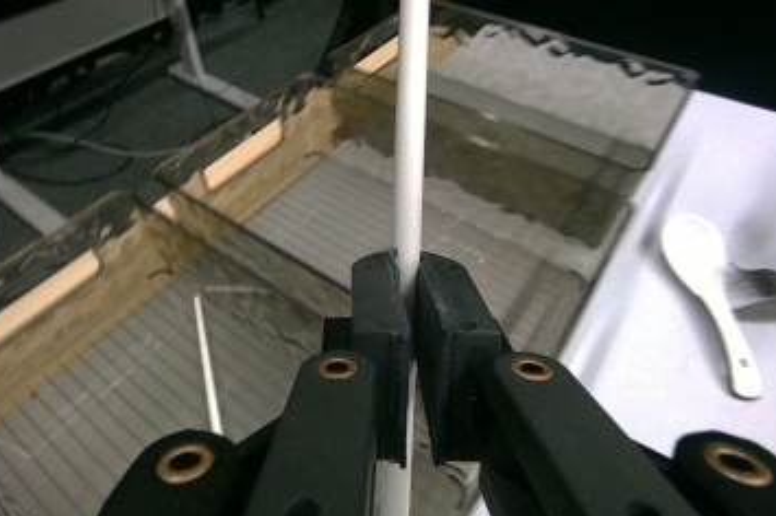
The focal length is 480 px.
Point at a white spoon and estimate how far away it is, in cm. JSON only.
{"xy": [691, 243], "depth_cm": 34.3}
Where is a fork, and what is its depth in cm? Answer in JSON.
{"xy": [770, 280], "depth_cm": 33.5}
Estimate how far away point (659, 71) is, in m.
0.390
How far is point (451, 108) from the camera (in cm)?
34.7
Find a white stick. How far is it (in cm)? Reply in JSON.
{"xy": [197, 300], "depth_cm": 32.6}
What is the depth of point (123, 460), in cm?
26.0
